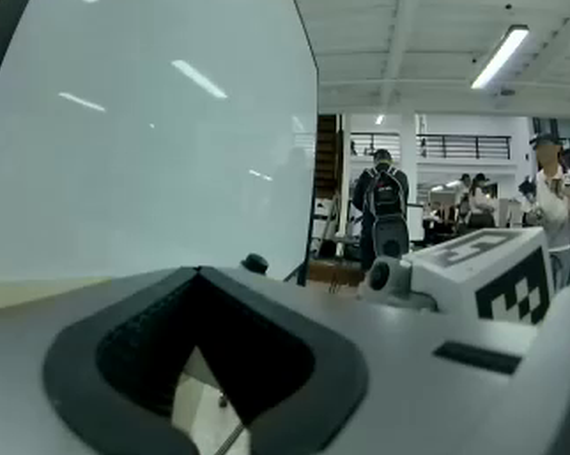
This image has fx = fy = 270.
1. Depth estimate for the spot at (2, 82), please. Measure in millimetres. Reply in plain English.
I'd say 74 mm.
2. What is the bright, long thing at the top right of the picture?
It is a ceiling light, shaped like a long tube.
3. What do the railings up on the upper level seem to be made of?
Dark metal, by the look of it
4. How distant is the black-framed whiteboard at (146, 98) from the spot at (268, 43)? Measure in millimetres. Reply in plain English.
I'd say 386 mm.
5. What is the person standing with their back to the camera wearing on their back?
There is a backpack on that person's back.
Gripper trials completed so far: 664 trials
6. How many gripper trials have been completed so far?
664 trials
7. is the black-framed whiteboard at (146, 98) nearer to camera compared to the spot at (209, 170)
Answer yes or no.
yes
